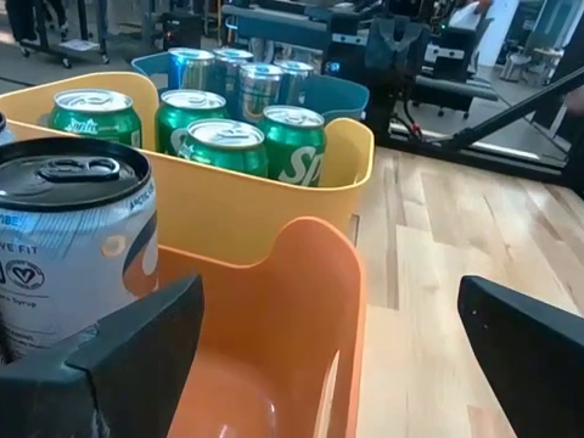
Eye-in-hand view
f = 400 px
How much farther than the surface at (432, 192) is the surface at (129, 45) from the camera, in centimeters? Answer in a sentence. That's about 392.1 cm.
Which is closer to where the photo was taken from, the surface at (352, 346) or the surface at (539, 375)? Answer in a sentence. The surface at (539, 375) is nearer.
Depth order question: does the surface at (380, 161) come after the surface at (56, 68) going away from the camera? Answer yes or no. no
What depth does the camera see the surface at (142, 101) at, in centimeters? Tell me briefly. Looks like 41.4 cm.
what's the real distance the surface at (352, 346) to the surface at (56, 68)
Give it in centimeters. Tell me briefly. Looks like 440.2 cm.
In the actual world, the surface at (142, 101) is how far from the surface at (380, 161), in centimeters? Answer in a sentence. I'd say 36.6 cm.
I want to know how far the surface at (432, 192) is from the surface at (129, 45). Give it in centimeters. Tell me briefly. Roughly 481.7 cm.
